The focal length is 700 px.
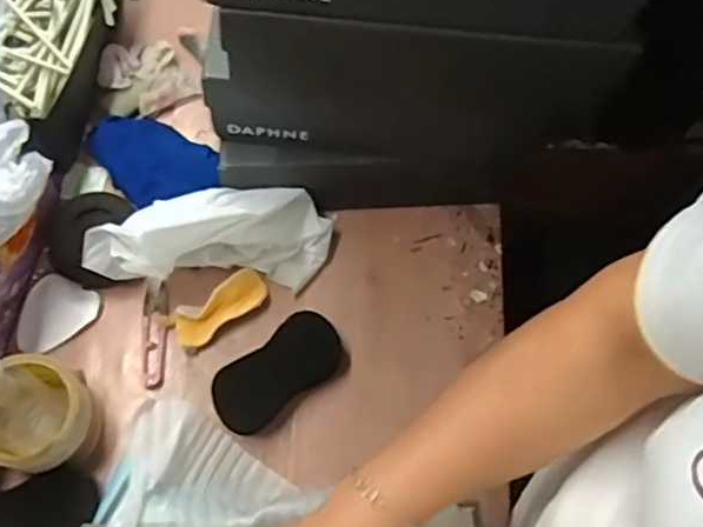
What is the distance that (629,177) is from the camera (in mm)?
1174

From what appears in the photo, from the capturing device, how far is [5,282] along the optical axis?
1.974 ft

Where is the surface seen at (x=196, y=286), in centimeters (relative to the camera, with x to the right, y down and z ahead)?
(-15.3, 2.2, 68.7)

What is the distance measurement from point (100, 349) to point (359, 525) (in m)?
0.348

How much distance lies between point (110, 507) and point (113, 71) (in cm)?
46.3

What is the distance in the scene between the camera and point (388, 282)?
0.703 metres

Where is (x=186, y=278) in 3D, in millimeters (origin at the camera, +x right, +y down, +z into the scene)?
(-163, 14, 689)

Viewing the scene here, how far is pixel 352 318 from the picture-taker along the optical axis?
2.207 ft

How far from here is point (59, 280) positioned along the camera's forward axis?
671mm

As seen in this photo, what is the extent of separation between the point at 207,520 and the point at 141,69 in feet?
1.620

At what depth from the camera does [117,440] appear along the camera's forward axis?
62.8 cm

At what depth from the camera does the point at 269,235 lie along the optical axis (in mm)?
685

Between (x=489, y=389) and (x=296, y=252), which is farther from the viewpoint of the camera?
(x=296, y=252)

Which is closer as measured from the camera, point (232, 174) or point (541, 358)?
point (541, 358)

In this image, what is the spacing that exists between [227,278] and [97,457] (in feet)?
0.651

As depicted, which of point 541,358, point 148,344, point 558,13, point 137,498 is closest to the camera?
point 541,358

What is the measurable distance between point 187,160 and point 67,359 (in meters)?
0.228

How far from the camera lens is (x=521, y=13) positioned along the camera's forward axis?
1.521ft

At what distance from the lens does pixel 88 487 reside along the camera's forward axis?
609mm

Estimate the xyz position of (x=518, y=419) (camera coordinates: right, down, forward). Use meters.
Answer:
(0.096, 0.089, 0.410)

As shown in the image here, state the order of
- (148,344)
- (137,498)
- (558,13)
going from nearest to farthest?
(558,13), (137,498), (148,344)

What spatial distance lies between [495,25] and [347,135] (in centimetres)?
18.8

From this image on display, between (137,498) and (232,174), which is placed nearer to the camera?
(137,498)
